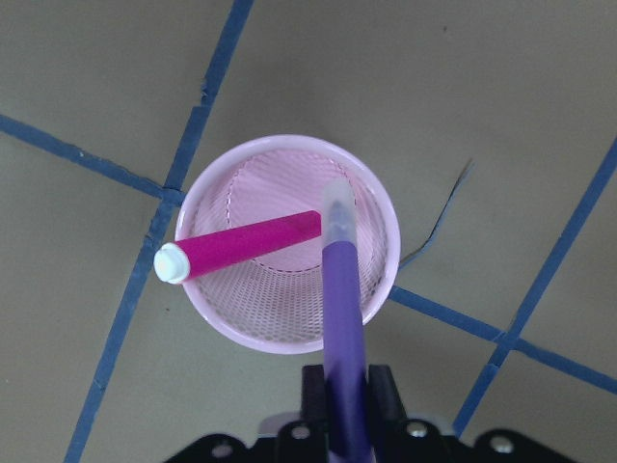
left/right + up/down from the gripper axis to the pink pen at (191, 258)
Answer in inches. Left: 2.2 in, then up: 1.9 in
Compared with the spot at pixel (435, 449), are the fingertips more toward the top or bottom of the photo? Top
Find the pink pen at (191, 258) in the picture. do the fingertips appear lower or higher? Lower
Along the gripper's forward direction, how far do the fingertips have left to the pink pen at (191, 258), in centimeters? ~0.6 cm
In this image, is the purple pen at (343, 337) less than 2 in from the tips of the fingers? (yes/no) Yes
